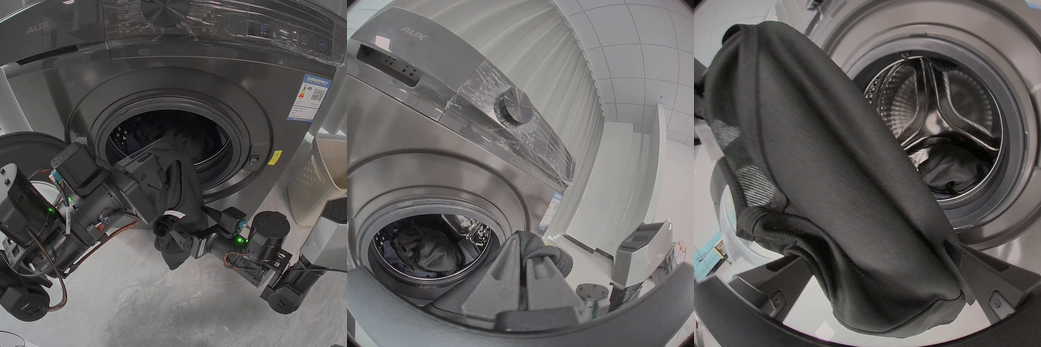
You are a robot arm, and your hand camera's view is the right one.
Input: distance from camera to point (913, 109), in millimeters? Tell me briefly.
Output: Close to 389 millimetres.
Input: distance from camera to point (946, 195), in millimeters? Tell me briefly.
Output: Close to 273 millimetres.
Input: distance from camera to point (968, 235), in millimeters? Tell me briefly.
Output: Close to 172 millimetres.
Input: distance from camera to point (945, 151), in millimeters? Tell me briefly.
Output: Close to 284 millimetres.
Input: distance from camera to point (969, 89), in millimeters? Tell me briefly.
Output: Close to 262 millimetres.
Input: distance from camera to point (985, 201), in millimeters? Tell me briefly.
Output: Close to 145 millimetres.
